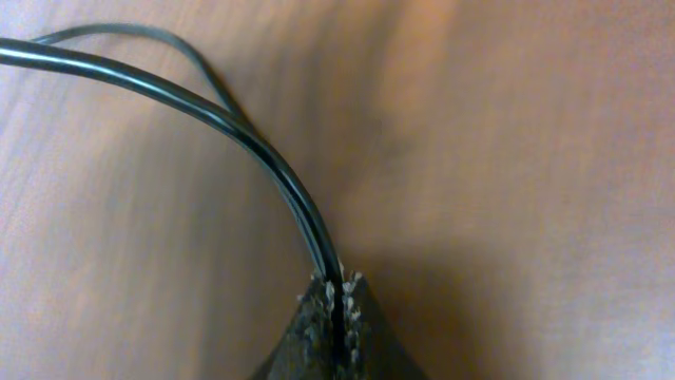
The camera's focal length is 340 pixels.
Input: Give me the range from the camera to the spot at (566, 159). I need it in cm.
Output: Approx. 8.5 cm.
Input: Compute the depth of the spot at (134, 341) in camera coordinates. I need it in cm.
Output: Approx. 13.5 cm.
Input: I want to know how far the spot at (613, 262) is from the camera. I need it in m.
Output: Approx. 0.078 m.
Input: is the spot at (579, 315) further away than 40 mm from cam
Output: Yes.
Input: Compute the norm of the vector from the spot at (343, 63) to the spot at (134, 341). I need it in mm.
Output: Approx. 134 mm.
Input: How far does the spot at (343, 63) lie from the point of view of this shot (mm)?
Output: Approx. 118 mm.
